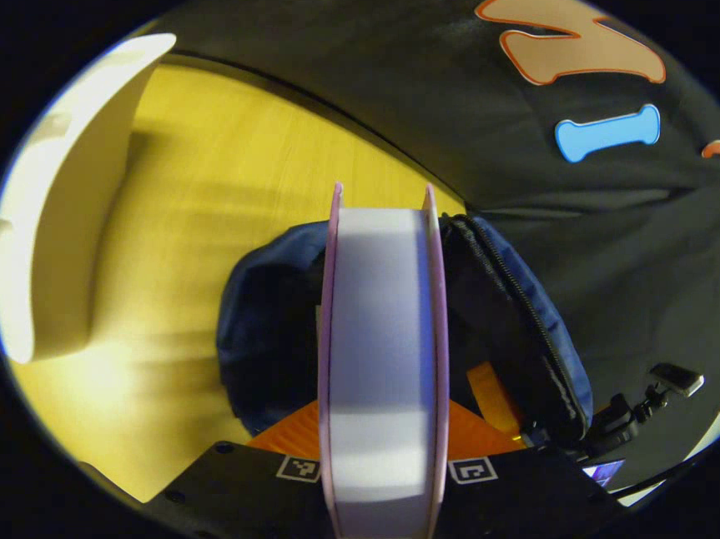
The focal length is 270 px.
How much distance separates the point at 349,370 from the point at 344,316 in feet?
0.059

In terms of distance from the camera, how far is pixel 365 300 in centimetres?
7.9

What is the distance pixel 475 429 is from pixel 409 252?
0.085 meters

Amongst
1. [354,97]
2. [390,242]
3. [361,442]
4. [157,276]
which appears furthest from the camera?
[354,97]

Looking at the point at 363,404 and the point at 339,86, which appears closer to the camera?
the point at 363,404

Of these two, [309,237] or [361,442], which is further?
[309,237]

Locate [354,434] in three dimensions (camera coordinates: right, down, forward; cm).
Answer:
(-0.3, 5.5, 6.4)

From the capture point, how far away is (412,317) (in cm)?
7.7

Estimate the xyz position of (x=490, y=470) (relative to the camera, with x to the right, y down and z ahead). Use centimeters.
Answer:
(4.0, 7.4, 5.4)

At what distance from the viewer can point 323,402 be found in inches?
2.63

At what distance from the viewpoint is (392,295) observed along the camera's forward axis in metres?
0.080

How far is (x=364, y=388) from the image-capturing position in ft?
0.229

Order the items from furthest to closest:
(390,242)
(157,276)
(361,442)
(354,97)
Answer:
(354,97) → (157,276) → (390,242) → (361,442)

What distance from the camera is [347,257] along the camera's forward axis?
0.277ft

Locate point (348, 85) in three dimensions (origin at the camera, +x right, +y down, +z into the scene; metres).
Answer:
(-0.026, -0.304, 0.299)

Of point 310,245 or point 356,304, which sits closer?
point 356,304

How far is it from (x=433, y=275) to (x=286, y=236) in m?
0.240

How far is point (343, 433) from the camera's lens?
0.212 ft

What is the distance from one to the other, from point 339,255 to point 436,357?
0.153 feet

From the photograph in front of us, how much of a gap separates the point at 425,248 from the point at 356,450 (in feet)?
0.251

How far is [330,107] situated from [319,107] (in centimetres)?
1.9

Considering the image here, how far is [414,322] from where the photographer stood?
0.077 metres

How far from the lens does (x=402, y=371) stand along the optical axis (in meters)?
0.071
